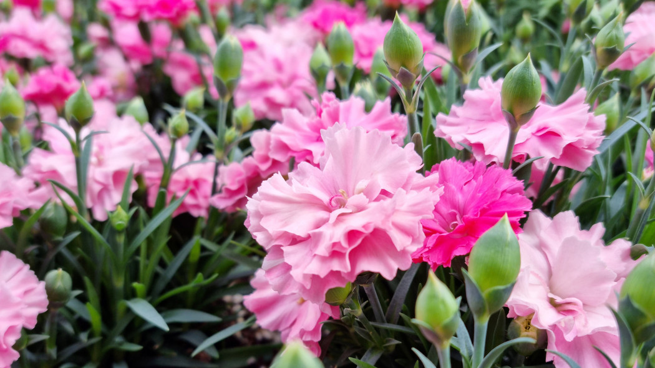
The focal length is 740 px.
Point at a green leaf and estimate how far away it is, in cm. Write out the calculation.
Position in the image: (147, 312)
Opposite edges: (129, 300), (168, 329)
Apparent size = √((168 - 129)² + (329 - 300)²) = 49 px
True size ≈ 1.7 cm
Distance from the camera = focal length · true size / apparent size = 740 · 1.7 / 49 = 25.7 cm
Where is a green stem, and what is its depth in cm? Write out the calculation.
Position in the image: (510, 148)
Opposite edges: (505, 168), (516, 128)
Apparent size = √((516 - 505)² + (168 - 128)²) = 41 px
True size ≈ 1.2 cm
Distance from the camera = focal length · true size / apparent size = 740 · 1.2 / 41 = 21.7 cm
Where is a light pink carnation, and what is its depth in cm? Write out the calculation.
Position in the image: (342, 213)
Opposite edges: (263, 264), (420, 165)
Apparent size = √((420 - 263)² + (264 - 165)²) = 186 px
True size ≈ 4.8 cm
Distance from the camera = focal length · true size / apparent size = 740 · 4.8 / 186 = 19.1 cm
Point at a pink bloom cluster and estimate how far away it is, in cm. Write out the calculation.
Position in the image: (533, 139)
Opposite edges: (436, 119), (602, 137)
Apparent size = √((602 - 436)² + (137 - 119)²) = 167 px
True size ≈ 4.9 cm
Distance from the camera = focal length · true size / apparent size = 740 · 4.9 / 167 = 21.7 cm
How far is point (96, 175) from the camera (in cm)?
28.0
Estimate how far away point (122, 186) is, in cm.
28.6
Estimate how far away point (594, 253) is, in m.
0.196
